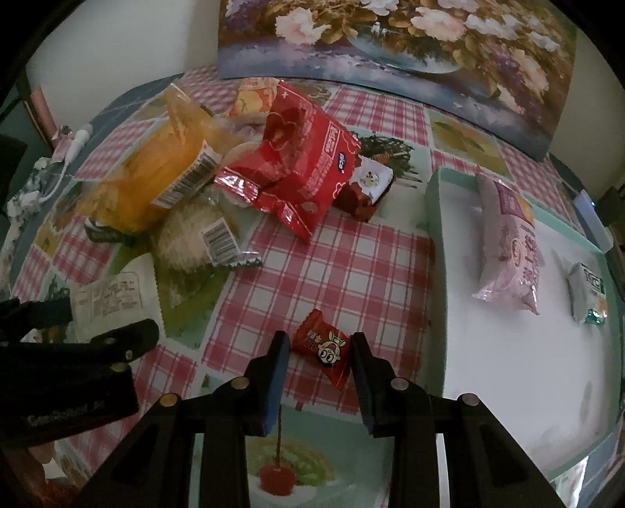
What distance is the spot at (347, 345) from the camera at? Measure in millimeters. Digits only.
Answer:
110
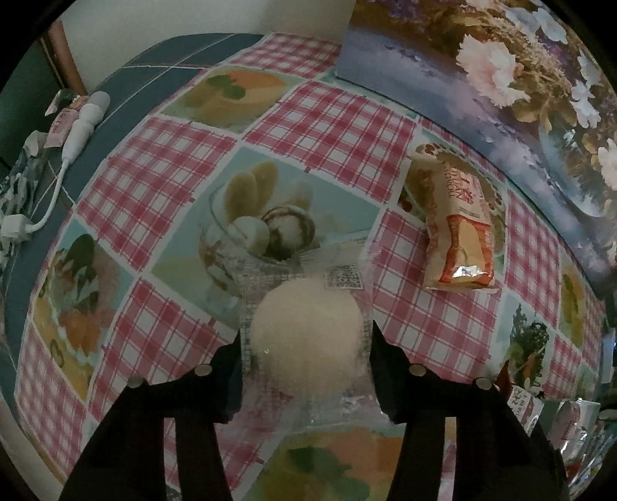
What distance is the spot at (396, 201) from the camera at? Measure in millimeters. Digits only.
Answer:
161
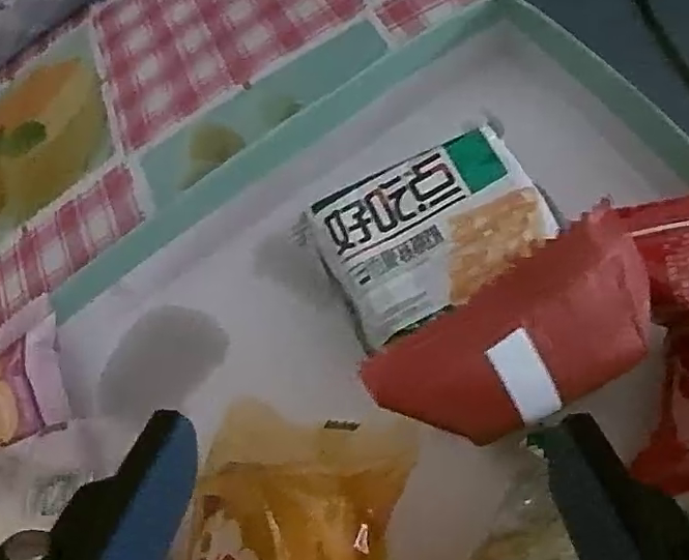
What distance is the spot at (3, 383) from the camera at? Measure in millimeters. Digits only.
Answer:
190
